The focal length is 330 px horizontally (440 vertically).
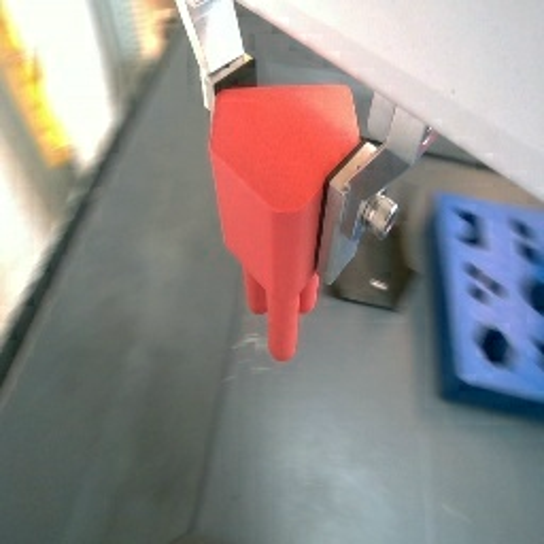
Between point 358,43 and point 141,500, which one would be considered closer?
point 358,43

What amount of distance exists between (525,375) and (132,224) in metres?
0.466

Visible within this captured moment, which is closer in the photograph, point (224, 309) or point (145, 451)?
point (145, 451)

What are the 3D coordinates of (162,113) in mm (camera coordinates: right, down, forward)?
(-135, -156, 432)

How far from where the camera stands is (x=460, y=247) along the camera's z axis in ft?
1.500

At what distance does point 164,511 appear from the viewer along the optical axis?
1.066 ft

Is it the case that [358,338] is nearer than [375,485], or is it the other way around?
[375,485]

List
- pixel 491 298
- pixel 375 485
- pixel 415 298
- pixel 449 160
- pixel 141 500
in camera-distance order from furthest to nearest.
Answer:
1. pixel 449 160
2. pixel 415 298
3. pixel 491 298
4. pixel 375 485
5. pixel 141 500

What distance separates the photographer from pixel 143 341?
346mm

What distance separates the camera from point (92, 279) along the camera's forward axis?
0.321 meters

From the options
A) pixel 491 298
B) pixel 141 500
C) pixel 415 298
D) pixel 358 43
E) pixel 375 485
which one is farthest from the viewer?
pixel 415 298

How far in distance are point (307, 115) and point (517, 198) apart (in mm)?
621

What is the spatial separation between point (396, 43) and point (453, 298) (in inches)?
16.27

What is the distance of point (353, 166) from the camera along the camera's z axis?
0.108m

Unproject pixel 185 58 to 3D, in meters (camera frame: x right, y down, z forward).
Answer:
(-0.118, -0.237, 0.487)

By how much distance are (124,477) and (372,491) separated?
0.262m

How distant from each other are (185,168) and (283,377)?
242 mm

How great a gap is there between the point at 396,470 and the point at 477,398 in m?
0.121

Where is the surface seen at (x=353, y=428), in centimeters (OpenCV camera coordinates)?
(10.6, 14.1, 39.7)

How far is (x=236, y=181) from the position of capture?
0.375ft

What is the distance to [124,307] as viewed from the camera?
1.112 feet

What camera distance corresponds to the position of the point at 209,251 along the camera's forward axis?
0.439 m

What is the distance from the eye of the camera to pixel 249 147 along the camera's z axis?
117 millimetres
